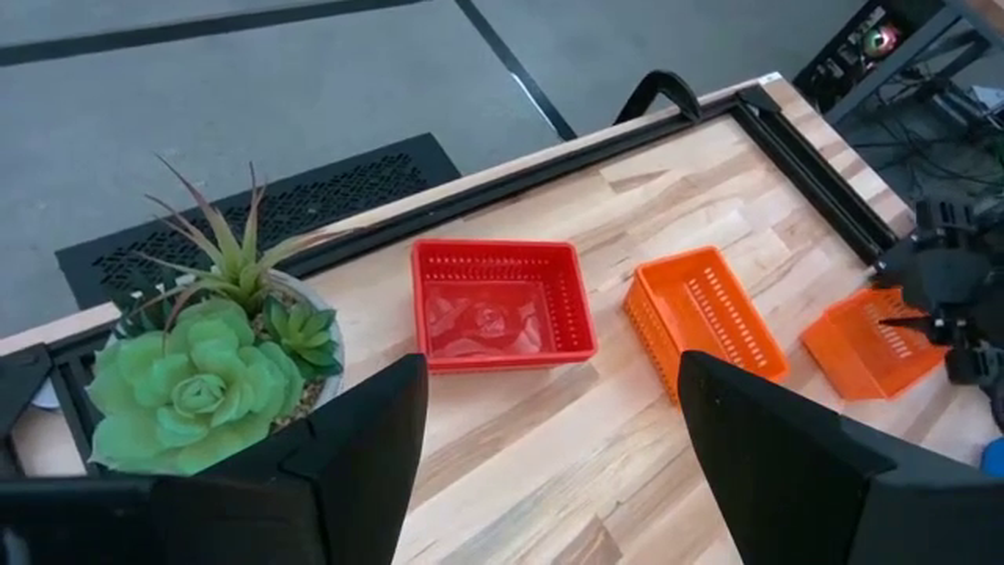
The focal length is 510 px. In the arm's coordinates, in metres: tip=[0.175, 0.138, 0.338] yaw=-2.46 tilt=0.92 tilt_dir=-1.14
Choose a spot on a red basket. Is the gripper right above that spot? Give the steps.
Red basket: pixel (499, 291)
Spot straight below the gripper: (387, 527)
Error right in the picture ≈ 0.085 m
Error up in the picture ≈ 0.218 m
Picture right, in the arm's axes = (cos(yaw), sin(yaw)) = (cos(-2.46), sin(-2.46)) = (-0.777, -0.630)
Picture up, in the arm's axes = (-sin(yaw), cos(yaw)) = (0.630, -0.777)
Move = error right × picture right + error up × picture up = 0.085 × (-0.777, -0.630) + 0.218 × (0.630, -0.777) = (0.071, -0.223) m
Target = tip + move = (0.175, 0.138) + (0.071, -0.223) = (0.246, -0.085) m
Distance to move = √(0.071² + (-0.223)²) = 0.234 m
Lined up (within 0.02 m)? 0.234 ≥ 0.02, so no
